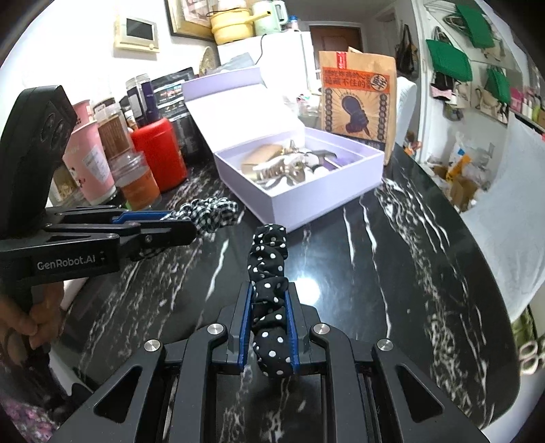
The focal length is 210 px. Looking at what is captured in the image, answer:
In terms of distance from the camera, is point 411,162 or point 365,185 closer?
point 365,185

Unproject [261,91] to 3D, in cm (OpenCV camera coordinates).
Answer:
(-1.8, -37.6, 46.8)

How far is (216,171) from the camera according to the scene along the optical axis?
1.457ft

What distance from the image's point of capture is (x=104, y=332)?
6.96 inches

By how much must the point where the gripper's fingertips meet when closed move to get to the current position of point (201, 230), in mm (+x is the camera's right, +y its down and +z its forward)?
(-52, -38, 26)

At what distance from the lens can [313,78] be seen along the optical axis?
2.880 feet

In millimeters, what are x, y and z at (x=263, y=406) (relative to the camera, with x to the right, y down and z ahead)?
(-3, 133, 121)

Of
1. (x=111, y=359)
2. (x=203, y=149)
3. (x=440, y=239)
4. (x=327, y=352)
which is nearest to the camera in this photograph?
(x=327, y=352)

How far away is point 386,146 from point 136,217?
1.387 ft

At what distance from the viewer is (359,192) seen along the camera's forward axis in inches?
11.72

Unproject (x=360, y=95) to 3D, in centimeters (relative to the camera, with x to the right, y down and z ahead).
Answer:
(17.5, -26.2, 31.0)

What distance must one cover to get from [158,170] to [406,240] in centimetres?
45.4

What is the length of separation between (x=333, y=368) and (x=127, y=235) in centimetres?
11.8

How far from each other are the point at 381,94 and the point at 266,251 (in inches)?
14.78

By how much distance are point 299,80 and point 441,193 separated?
37.93 inches

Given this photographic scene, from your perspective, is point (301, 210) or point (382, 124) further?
point (382, 124)

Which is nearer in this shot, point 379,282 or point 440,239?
point 379,282

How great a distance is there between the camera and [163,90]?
40.3 cm

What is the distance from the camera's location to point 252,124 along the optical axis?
413 mm

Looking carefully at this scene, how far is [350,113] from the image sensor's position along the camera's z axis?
1.137 feet

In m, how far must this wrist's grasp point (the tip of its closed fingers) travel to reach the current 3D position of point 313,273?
0.095

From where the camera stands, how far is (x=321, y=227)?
262 mm

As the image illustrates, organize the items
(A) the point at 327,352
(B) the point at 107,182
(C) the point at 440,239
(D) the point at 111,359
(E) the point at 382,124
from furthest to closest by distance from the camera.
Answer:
(E) the point at 382,124
(B) the point at 107,182
(C) the point at 440,239
(D) the point at 111,359
(A) the point at 327,352

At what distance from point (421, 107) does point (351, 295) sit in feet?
6.836

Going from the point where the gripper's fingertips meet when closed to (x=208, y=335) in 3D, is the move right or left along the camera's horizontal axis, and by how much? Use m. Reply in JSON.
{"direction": "left", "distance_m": 0.024}

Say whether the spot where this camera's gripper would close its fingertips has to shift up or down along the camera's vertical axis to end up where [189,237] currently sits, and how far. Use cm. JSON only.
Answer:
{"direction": "up", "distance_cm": 3.3}

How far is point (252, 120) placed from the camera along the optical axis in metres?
0.417
